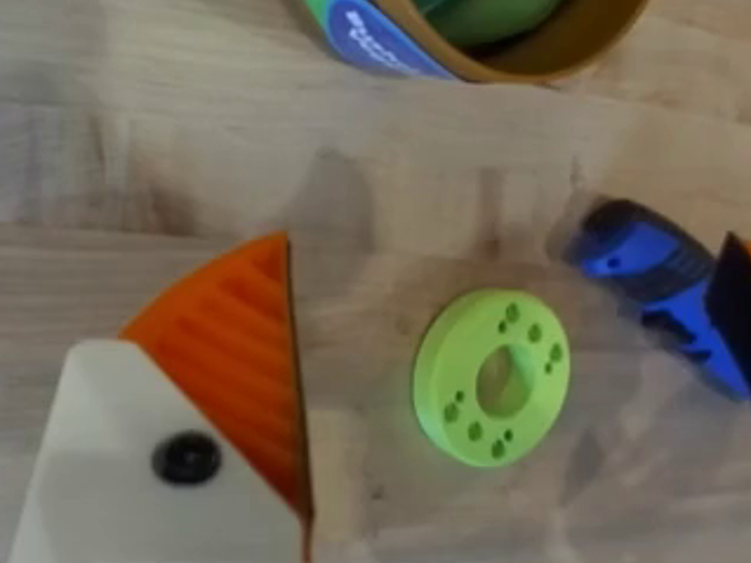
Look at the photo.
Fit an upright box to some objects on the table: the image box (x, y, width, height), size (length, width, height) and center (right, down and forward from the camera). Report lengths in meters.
1. green plastic ring: [412, 290, 158, 176], [0.085, 0.085, 0.022], [0.055, 0.047, 0.435] m
2. blue tool: [570, 200, 179, 198], [0.117, 0.042, 0.043], [0.154, 0.006, 0.478] m

